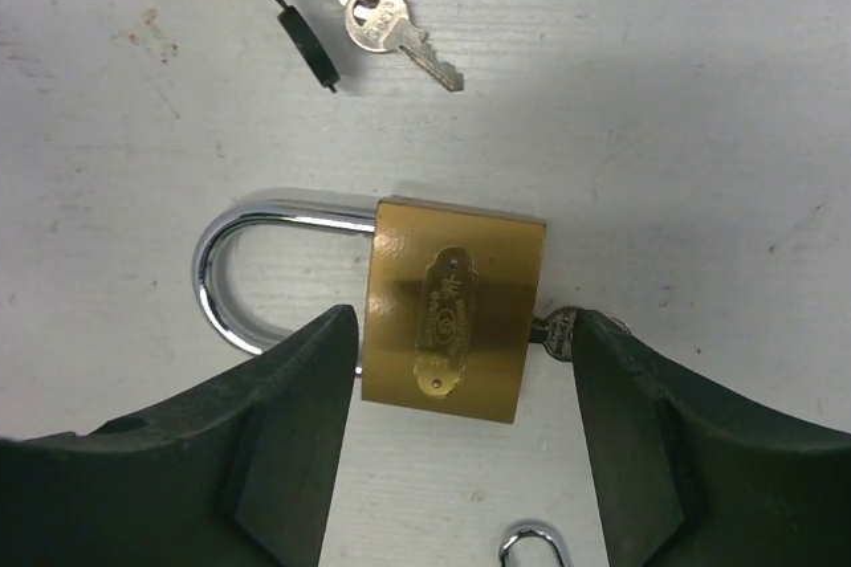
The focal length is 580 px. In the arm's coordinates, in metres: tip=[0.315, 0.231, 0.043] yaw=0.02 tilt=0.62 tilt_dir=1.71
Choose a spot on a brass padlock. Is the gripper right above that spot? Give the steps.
Brass padlock: at (456, 255)
Going straight down, the gripper lands at: (469, 293)
Offset right in the picture: about -0.004 m
Offset up in the picture: about 0.011 m
Picture right, in the arm's axes = (cos(yaw), sin(yaw)) = (cos(0.02), sin(0.02)) = (1.000, 0.020)
Picture up, in the arm's axes = (-sin(yaw), cos(yaw)) = (-0.020, 1.000)
Move = offset right * picture right + offset up * picture up = -0.004 * (1.000, 0.020) + 0.011 * (-0.020, 1.000) = (-0.004, 0.011) m
New position = tip + move = (0.315, 0.231) + (-0.004, 0.011) = (0.311, 0.242) m
Length of the move = sqrt((-0.004)^2 + 0.011^2) = 0.012 m
Lined up (within 0.02 m)? 0.012 < 0.02, so yes
